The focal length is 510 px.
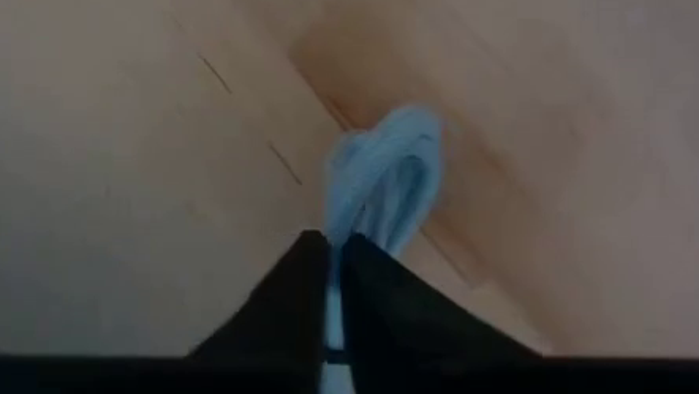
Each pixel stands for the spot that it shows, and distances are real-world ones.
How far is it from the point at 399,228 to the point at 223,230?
0.042m

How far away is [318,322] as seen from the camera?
69 millimetres

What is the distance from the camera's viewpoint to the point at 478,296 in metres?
0.130

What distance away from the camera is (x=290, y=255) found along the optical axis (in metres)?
0.091

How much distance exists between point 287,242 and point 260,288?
1.87 inches

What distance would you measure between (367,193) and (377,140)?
0.012 metres

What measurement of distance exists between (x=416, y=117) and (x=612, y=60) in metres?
0.043

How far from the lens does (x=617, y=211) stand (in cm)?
12.5

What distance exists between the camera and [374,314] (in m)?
0.079

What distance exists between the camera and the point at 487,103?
11.6cm

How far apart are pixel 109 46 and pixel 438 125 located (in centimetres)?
7.6

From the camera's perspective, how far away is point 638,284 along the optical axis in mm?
130

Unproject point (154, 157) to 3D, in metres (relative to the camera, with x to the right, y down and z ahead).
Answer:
(-0.046, -0.009, 0.117)

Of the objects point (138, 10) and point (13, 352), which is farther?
point (13, 352)

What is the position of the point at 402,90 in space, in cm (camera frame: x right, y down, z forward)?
(1.1, -2.4, 11.4)

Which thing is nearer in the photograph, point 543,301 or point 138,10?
point 138,10

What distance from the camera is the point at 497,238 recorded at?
126 millimetres

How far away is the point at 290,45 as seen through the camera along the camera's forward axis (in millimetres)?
110

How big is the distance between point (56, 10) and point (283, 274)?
81 mm

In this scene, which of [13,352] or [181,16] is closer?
[181,16]

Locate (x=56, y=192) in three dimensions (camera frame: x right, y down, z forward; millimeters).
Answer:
(-72, -1, 118)
